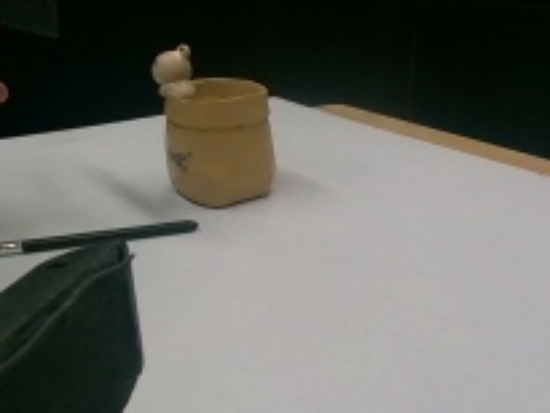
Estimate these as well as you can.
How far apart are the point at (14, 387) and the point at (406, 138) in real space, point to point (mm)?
540
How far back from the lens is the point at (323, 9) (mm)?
1338
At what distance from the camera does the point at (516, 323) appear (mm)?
264
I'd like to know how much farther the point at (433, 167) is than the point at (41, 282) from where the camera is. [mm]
407
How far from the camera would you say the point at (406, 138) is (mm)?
573
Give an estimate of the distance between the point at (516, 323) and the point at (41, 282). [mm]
239
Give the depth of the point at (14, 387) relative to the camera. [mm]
65
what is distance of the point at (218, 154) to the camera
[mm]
407
